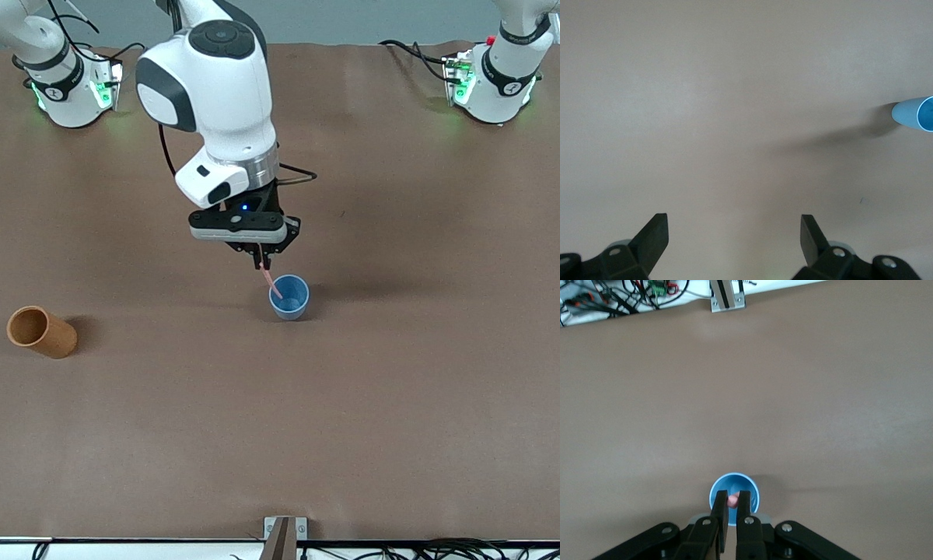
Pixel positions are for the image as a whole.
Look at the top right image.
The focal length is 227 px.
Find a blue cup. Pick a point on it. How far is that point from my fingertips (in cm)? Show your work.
Where the fingertips would meet: at (734, 227), depth ≈ 16.4 cm
Blue cup: at (914, 113), depth ≈ 48.6 cm
Forward = object depth - fingertip depth = 48.6 - 16.4 = 32.2 cm
Right of the fingertips ≈ 37.2 cm
Down from the fingertips ≈ -12.5 cm
Total distance = √(forward² + right² + down²) = √(32.2² + 37.2² + (-12.5)²) = 50.8 cm
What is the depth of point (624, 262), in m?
0.097
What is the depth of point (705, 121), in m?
0.575
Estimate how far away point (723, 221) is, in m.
0.628
